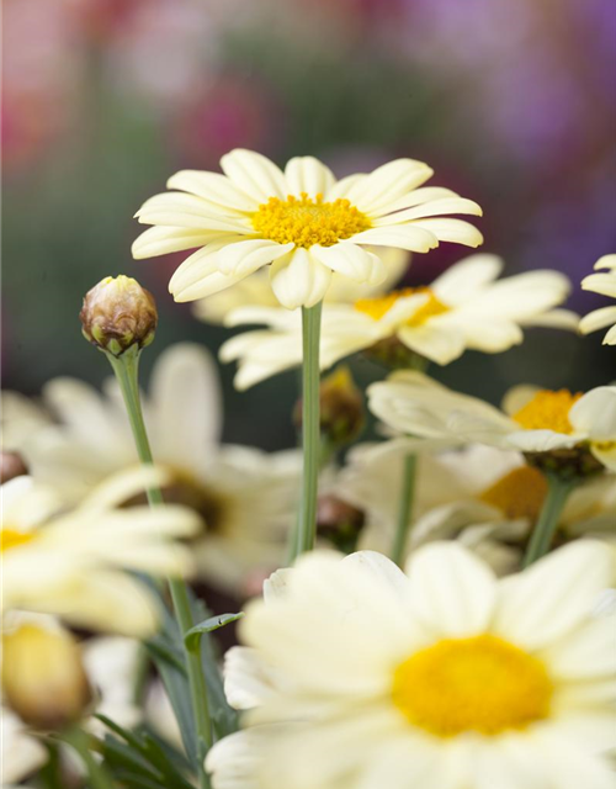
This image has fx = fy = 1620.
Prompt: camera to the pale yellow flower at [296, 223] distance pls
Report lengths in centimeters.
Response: I'd say 19 cm.

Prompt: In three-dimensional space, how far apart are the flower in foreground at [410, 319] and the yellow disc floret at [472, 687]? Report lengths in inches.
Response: Just about 4 in.

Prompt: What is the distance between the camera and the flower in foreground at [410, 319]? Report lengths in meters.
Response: Roughly 0.24 m from the viewpoint.

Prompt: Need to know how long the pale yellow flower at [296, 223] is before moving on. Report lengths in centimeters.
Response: around 4 cm

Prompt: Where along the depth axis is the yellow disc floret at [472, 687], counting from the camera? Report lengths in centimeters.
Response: Roughly 15 cm from the viewpoint.

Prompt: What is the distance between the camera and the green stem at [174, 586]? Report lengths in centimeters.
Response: It's 19 cm away.

